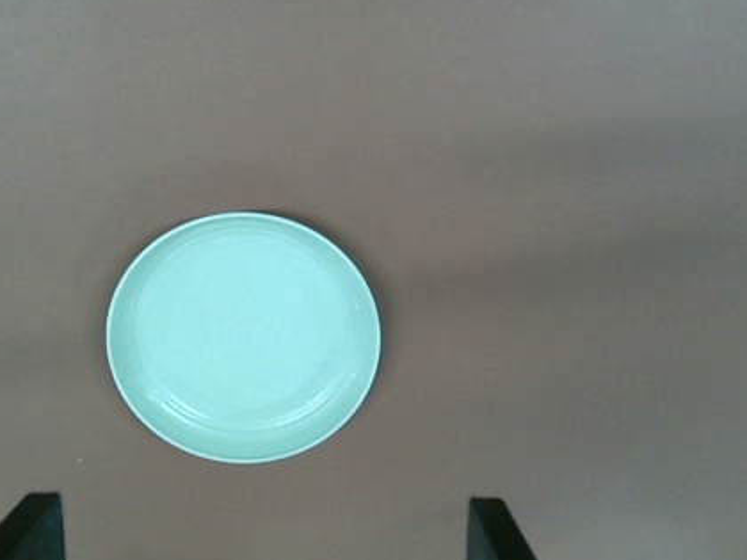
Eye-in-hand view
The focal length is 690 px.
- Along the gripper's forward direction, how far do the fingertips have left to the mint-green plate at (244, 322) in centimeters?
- Around 35cm forward.
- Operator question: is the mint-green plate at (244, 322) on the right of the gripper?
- no
